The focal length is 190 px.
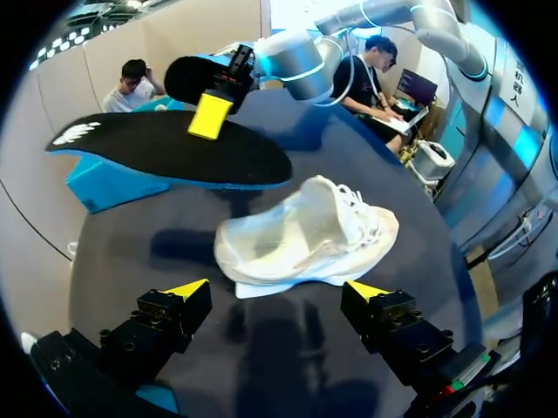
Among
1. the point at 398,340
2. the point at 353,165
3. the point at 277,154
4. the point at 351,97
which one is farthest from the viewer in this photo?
the point at 351,97

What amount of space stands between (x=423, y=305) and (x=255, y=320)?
29.5 cm

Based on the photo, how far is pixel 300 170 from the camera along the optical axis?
41.4 cm

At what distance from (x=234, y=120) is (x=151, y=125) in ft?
1.765

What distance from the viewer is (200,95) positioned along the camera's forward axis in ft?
0.578

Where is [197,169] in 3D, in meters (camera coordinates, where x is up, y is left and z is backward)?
(0.026, 0.047, -0.100)

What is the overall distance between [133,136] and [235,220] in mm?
138

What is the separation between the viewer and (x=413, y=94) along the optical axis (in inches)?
57.84

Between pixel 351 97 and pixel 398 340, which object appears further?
pixel 351 97

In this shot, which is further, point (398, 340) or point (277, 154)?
point (277, 154)

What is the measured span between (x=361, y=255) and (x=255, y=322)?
0.578 ft

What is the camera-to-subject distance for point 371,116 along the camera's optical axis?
1.023 metres

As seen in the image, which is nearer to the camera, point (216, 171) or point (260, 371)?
point (216, 171)

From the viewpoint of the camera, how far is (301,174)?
40.5 cm

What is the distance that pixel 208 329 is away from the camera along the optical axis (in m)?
0.216

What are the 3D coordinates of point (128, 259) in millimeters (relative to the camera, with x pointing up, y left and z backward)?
(-92, 298, -272)

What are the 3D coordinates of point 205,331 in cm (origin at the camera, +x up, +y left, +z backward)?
(-17.3, 10.5, -21.4)

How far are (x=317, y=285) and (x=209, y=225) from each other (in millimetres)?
216

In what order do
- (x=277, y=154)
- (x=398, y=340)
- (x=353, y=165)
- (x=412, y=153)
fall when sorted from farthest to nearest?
(x=412, y=153) > (x=353, y=165) > (x=277, y=154) > (x=398, y=340)

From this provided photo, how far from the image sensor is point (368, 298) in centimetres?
8.0

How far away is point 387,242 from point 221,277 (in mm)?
263

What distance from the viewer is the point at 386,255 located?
0.938 feet

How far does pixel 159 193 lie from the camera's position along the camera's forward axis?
1.223 ft
